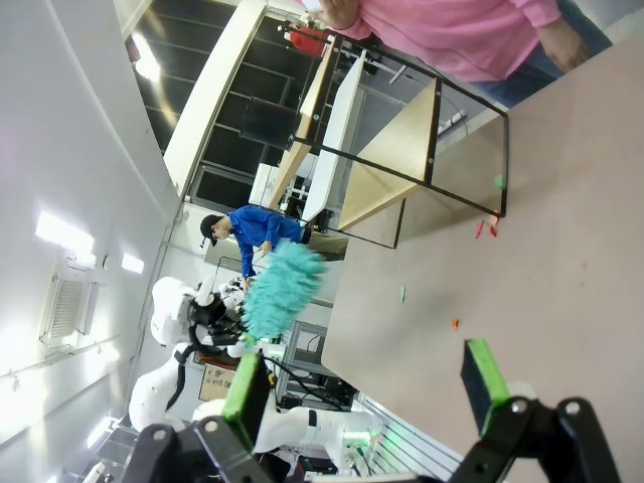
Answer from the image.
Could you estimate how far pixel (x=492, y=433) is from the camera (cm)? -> Pixel (x=492, y=433) appears at a camera distance of 8 cm.
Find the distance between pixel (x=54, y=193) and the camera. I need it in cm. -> Measured from the camera, pixel (x=54, y=193) is 214 cm away.
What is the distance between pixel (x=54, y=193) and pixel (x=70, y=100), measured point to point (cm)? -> The direct distance between pixel (x=54, y=193) and pixel (x=70, y=100) works out to 69 cm.
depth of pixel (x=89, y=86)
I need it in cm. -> Pixel (x=89, y=86) sits 195 cm from the camera.
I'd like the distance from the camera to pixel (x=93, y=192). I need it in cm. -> The depth of pixel (x=93, y=192) is 274 cm.
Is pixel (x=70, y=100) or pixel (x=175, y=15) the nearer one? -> In the comparison between pixel (x=70, y=100) and pixel (x=175, y=15), the closer to the camera is pixel (x=70, y=100).
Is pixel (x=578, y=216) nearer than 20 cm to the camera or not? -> no
